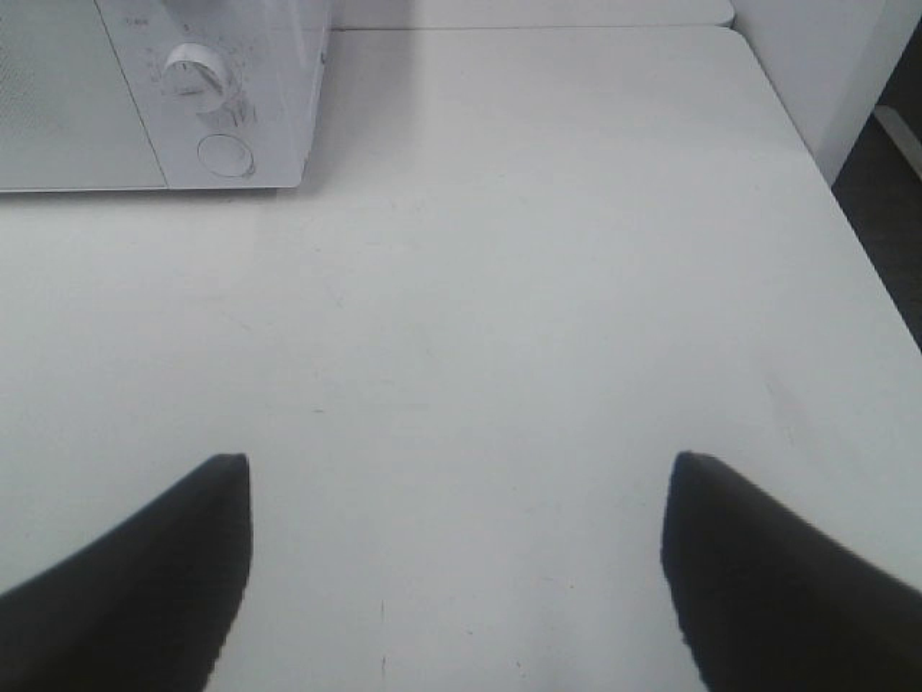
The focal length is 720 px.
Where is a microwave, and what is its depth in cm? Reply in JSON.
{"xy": [130, 94], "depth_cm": 45.1}
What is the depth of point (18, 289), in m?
0.472
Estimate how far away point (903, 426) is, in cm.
41.1
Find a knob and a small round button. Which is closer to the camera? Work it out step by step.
Knob: at (199, 80), depth ≈ 42.5 cm
Small round button: at (225, 154), depth ≈ 48.8 cm
Compare the depths: 42.5 < 48.8
Closer to the camera: knob
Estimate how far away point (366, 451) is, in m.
0.396
